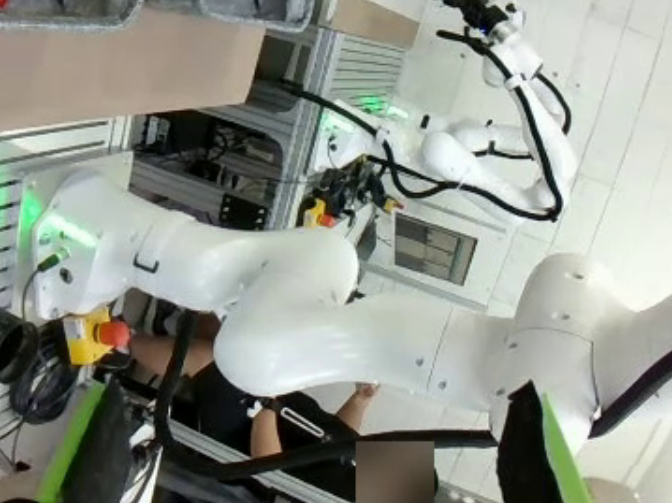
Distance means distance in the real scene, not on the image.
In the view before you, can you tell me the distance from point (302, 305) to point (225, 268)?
113 mm

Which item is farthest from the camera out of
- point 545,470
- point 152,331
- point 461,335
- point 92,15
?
point 152,331

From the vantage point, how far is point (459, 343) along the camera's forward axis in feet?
2.40

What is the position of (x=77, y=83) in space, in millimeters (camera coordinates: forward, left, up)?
(592, 241, 159)

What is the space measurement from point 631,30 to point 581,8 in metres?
0.27

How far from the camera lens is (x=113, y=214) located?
32.71 inches

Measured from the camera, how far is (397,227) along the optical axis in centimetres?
285.9

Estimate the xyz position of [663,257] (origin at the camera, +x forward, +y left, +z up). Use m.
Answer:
(3.185, -1.668, -0.036)

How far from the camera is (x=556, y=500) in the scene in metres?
0.11

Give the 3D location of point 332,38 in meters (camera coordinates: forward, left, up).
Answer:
(1.827, 0.005, 0.593)

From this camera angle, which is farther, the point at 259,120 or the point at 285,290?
the point at 259,120

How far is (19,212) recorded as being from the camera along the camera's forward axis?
2.580ft

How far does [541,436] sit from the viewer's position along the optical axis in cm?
12.4

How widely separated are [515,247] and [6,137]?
10.035 ft

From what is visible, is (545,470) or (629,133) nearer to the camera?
(545,470)

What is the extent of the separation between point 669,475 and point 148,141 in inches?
113.65

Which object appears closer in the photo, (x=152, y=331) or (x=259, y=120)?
(x=259, y=120)

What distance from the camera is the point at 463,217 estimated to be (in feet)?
10.89

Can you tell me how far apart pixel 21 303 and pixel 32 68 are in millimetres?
416

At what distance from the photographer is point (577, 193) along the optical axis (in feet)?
10.66

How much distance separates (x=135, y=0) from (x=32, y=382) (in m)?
0.63

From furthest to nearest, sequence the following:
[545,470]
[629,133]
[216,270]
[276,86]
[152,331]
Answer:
[629,133] → [152,331] → [276,86] → [216,270] → [545,470]

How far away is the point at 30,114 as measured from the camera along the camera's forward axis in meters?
0.55
